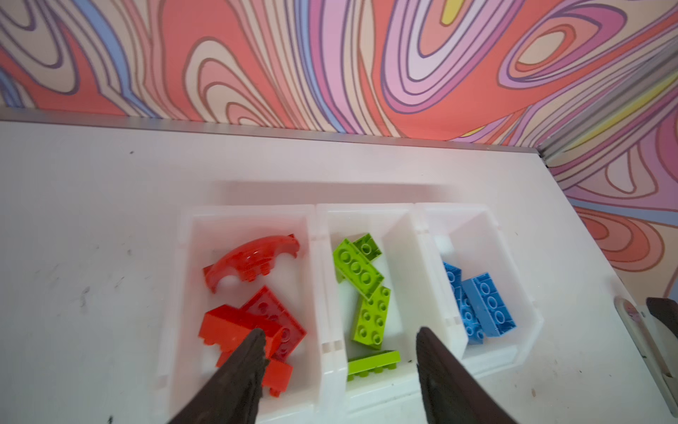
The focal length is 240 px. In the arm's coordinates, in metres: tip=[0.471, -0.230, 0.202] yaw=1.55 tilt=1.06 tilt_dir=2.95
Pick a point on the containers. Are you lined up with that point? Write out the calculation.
Containers: at (364, 209)
Spot straight below the gripper: (289, 360)
Gap right in the image: about 0.062 m
Gap up in the image: about 0.132 m
Image right, in the arm's axes = (cos(yaw), sin(yaw)) = (cos(1.55), sin(1.55)) = (0.021, 1.000)
Image up, in the arm's axes = (-sin(yaw), cos(yaw)) = (-1.000, 0.021)
Move = gap right * image right + gap up * image up = 0.062 * (0.021, 1.000) + 0.132 * (-1.000, 0.021) = (-0.131, 0.065) m
Target = tip + move = (0.471, -0.230) + (-0.131, 0.065) = (0.340, -0.165) m
Distance to move = sqrt((-0.131)^2 + 0.065^2) = 0.146 m
Lined up (within 0.02 m)? 0.146 >= 0.02, so no
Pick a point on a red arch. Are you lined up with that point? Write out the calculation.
Red arch: at (253, 262)
Spot straight below the gripper: (289, 360)
Gap right in the image: about -0.047 m
Gap up in the image: about 0.076 m
Image right, in the arm's axes = (cos(yaw), sin(yaw)) = (cos(1.55), sin(1.55)) = (0.021, 1.000)
Image up, in the arm's axes = (-sin(yaw), cos(yaw)) = (-1.000, 0.021)
Move = gap right * image right + gap up * image up = -0.047 * (0.021, 1.000) + 0.076 * (-1.000, 0.021) = (-0.077, -0.045) m
Target = tip + move = (0.471, -0.230) + (-0.077, -0.045) = (0.394, -0.275) m
Distance to move = sqrt((-0.077)^2 + (-0.045)^2) = 0.089 m
Lined up (within 0.02 m)? 0.089 >= 0.02, so no
